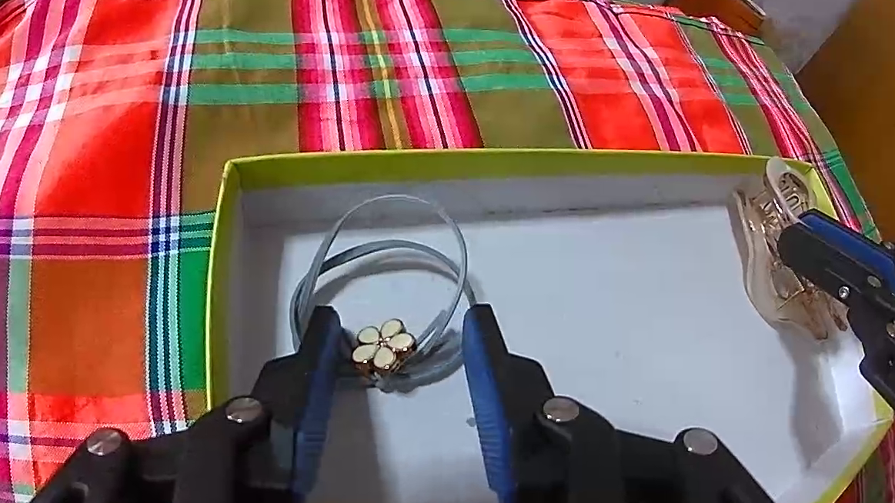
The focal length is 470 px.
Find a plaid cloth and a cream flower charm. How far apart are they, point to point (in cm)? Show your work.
Plaid cloth: at (49, 308), depth ≈ 11.1 cm
Cream flower charm: at (382, 350), depth ≈ 11.9 cm
Gap in the image plane ≈ 10.1 cm
Depth gap = 11.9 - 11.1 = 0.8 cm
Distance = √(gap in the image plane² + depth gap²) = √(10.1² + 0.8²) = 10.1 cm
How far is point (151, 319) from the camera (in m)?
0.12
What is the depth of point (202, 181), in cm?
14.5
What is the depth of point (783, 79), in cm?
28.8
